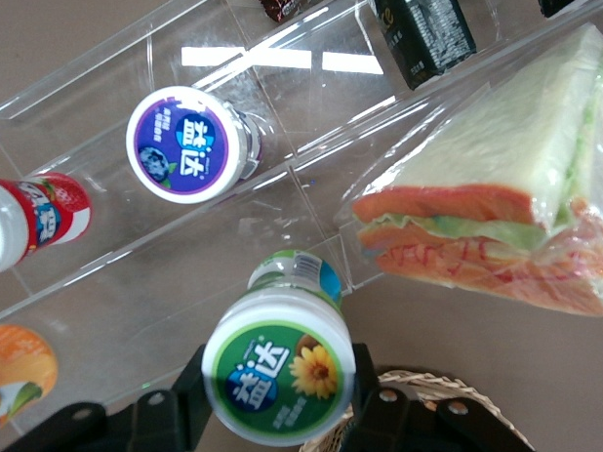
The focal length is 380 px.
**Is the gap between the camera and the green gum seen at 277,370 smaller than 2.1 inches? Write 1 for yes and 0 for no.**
0

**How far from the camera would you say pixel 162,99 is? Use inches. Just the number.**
6.9

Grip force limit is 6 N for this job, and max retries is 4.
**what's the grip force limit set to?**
The grip force limit is 6 N.

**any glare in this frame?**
Yes, bright reflections on the clear plastic

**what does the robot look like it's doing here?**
It looks to be picking or placing a green-labelled bottle at the clear rack.

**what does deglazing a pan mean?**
Adding liquid to loosen the browned bits

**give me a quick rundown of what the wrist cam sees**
A clear plastic rack or tray with compartments holds small white-capped bottles with colourful labels, plus a few dark packages at the top edge. A wrapped sandwich is on the right and part of a woven basket shows at the bottom. Black gripper fingers are at the bottom edge around a bottle with a green label.

